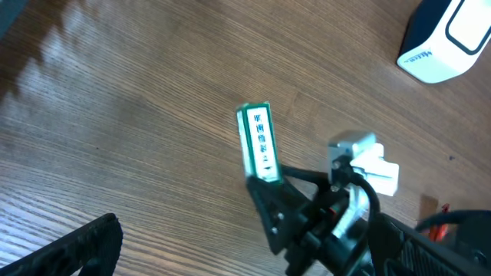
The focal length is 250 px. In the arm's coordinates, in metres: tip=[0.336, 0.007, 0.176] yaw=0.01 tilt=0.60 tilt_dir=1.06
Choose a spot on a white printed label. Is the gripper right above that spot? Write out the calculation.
White printed label: at (259, 127)
Going straight down, the gripper lands at: (189, 178)
Error right in the image ≈ 0.071 m
Error up in the image ≈ 0.056 m
Image right, in the arm's axes = (cos(yaw), sin(yaw)) = (cos(0.01), sin(0.01)) = (1.000, 0.010)
Image up, in the arm's axes = (-sin(yaw), cos(yaw)) = (-0.010, 1.000)
Move = error right · image right + error up · image up = 0.071 · (1.000, 0.010) + 0.056 · (-0.010, 1.000) = (0.070, 0.057) m
New position = tip + move = (0.336, 0.007) + (0.070, 0.057) = (0.406, 0.064) m
Length of the move = √(0.070² + 0.057²) = 0.090 m
Lined up (within 0.02 m)? 0.090 ≥ 0.02, so no
